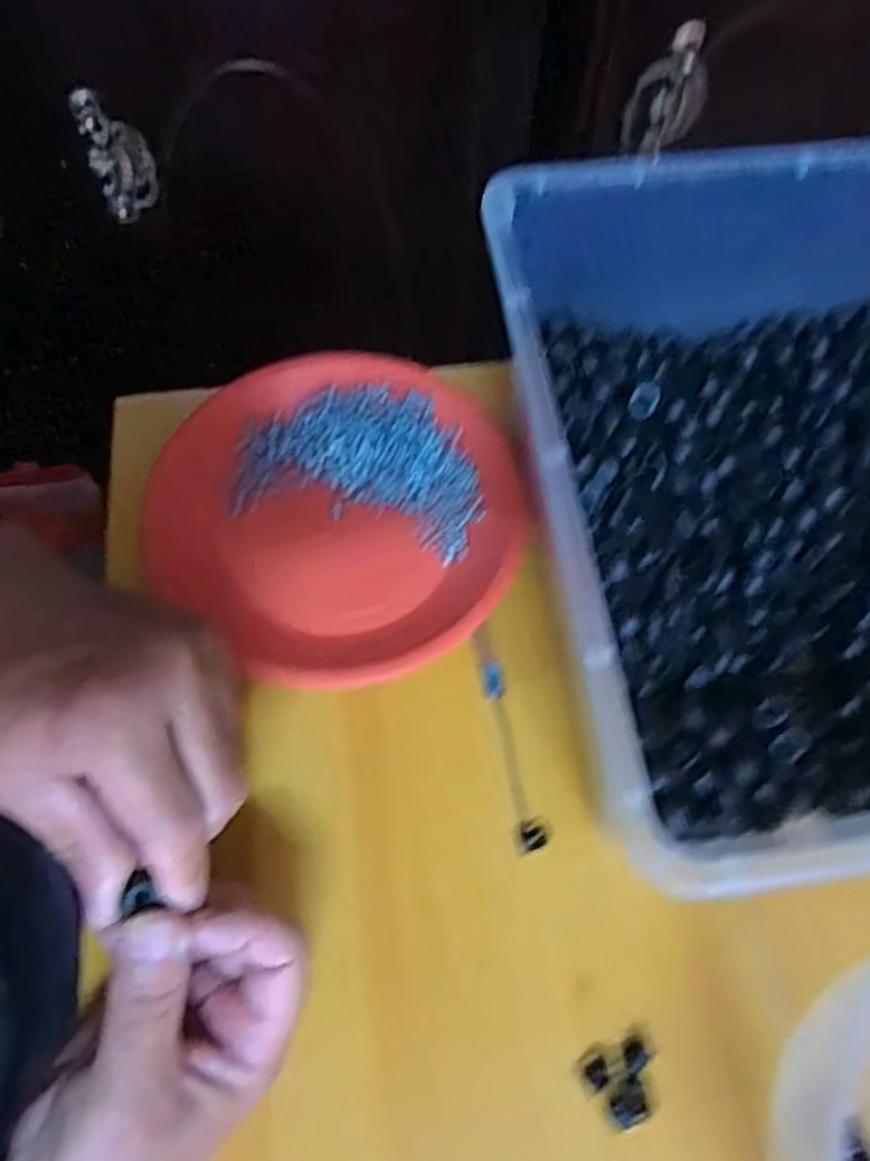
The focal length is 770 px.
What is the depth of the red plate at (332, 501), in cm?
42.4
